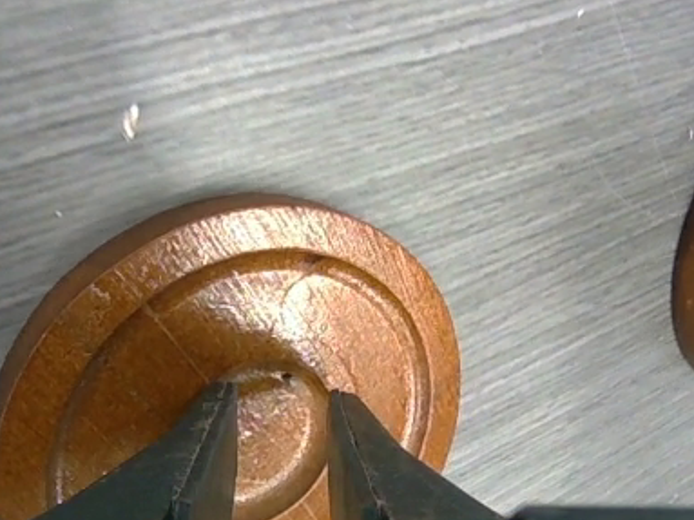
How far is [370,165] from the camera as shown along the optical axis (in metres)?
0.16

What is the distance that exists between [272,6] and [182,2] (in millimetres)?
18

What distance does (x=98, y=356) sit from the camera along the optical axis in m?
0.13

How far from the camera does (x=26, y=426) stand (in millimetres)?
122

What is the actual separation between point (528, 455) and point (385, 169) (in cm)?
10.7

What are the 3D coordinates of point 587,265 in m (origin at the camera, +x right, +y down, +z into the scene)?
(0.067, 0.002, 0.205)

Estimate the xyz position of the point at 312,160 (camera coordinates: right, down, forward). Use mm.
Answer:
(-7, -20, 149)

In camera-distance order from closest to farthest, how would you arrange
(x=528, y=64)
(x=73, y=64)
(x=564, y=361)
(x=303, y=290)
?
(x=73, y=64)
(x=303, y=290)
(x=528, y=64)
(x=564, y=361)

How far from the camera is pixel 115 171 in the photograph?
12.7 centimetres

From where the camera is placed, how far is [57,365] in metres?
0.12

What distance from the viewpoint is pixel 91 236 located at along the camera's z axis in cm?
12.8

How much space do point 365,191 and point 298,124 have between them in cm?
2.3

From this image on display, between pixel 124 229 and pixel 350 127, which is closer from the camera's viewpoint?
pixel 124 229

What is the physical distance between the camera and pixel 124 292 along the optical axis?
0.411ft

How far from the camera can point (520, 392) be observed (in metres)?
0.20

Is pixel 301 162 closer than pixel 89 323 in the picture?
No

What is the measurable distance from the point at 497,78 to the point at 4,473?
0.13 metres

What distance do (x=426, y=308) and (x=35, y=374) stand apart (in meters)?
0.09

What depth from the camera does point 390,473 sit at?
3.66 inches

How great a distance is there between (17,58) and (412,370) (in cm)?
10.3

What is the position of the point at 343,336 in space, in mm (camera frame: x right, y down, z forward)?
(-1, 16, 152)

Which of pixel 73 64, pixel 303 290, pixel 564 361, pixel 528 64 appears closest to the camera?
pixel 73 64

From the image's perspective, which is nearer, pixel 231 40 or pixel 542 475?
pixel 231 40
